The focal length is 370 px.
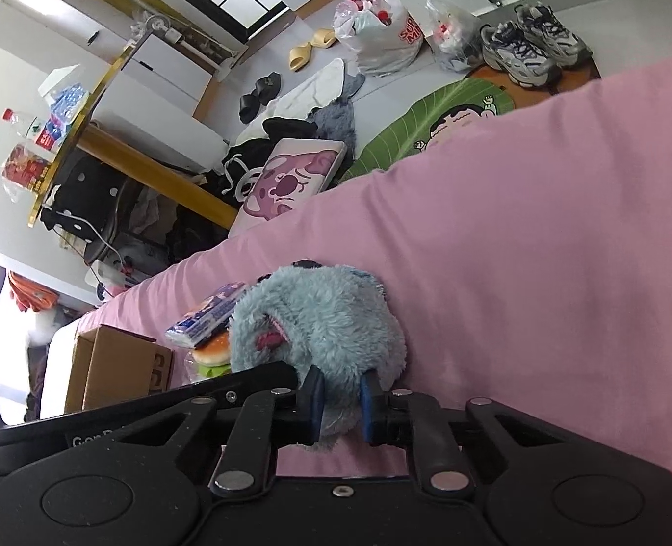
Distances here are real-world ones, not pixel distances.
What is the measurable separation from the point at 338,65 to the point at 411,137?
0.656 metres

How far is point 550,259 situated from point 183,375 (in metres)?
0.355

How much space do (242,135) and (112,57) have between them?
1587mm

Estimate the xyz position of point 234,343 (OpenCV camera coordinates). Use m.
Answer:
(-0.045, 0.030, 0.154)

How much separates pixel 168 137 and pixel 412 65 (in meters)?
1.088

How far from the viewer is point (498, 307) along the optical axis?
0.558 feet

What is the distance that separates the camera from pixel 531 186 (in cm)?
17.7

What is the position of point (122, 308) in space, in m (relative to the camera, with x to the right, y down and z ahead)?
(-0.368, 0.057, 0.551)

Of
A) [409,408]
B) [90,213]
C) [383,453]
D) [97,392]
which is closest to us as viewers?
[409,408]

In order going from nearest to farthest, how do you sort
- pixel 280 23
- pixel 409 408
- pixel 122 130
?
pixel 409 408 → pixel 122 130 → pixel 280 23

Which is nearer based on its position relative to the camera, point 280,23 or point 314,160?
point 314,160

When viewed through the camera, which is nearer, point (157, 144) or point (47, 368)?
point (47, 368)

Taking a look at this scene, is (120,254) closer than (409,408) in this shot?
No

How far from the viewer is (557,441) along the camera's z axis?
0.064 m

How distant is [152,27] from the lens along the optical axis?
6.751ft

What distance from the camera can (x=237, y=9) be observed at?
228.8 cm

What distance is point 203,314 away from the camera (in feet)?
0.925

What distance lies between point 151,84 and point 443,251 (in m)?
2.596

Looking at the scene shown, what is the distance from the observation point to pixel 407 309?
8.23 inches

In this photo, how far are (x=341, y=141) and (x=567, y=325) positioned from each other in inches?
41.95

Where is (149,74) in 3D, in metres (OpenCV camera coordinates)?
(-1.295, -1.384, 2.025)

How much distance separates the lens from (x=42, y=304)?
5.872ft

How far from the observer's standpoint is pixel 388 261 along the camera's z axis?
0.232 metres
